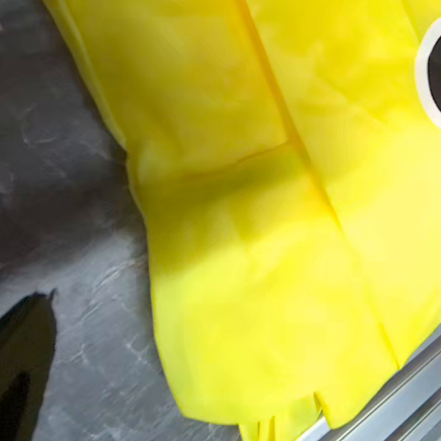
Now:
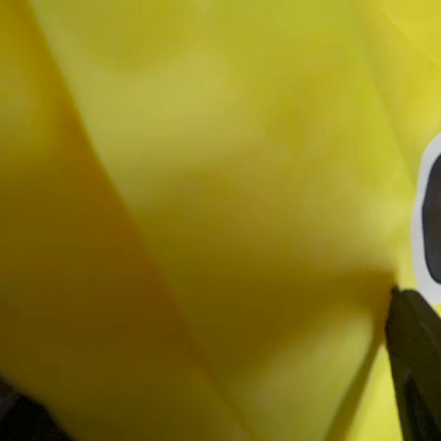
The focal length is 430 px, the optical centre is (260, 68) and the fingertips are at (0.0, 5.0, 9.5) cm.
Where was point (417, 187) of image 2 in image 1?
[423, 43]
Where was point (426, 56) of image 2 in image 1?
out of view
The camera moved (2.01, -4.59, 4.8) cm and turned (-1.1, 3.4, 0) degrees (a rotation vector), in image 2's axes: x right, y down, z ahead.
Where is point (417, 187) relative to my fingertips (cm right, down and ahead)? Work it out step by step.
In image 1: (423, 43)
Lens distortion: small
With the camera's turn undone = (423, 43) rotated by (1.1, -3.4, 0) degrees = (395, 35)
Parallax in y = 35 - 187 = -152 px
Pixels from centre = 35 - 68 = -33 px
Depth = (focal length * move down - pixels from centre * move ahead) / parallax = (430 * (-4.59) - (-33) * 4.8) / (-152) = (-1973.7 - (-158.4)) / (-152) = -1815.3 / (-152) = 11.9 cm
Right of the camera ~ 4.3 cm
Down from the camera ~ 3.1 cm
From the fingertips = (right, down, depth) - fingertips = (4.3, 3.1, 11.9) - (0.0, 5.0, 9.5) = (4.3, -1.9, 2.4) cm
If I closed now, would that point be between the fingertips? no
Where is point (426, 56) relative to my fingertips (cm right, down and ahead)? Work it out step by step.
In image 1: out of view, so can't triangulate
Depth ~ 11.4 cm
Right of the camera = (x - centre x) * depth / focal length = (426 - 260) * 11.4 / 430 = 4.4 cm
Down from the camera = (y - centre y) * depth / focal length = (56 - 68) * 11.4 / 430 = -0.3 cm
From the fingertips = (right, down, depth) - fingertips = (4.4, -0.3, 11.4) - (0.0, 5.0, 9.5) = (4.4, -5.3, 1.9) cm
If I closed now, would that point be between the fingertips? no
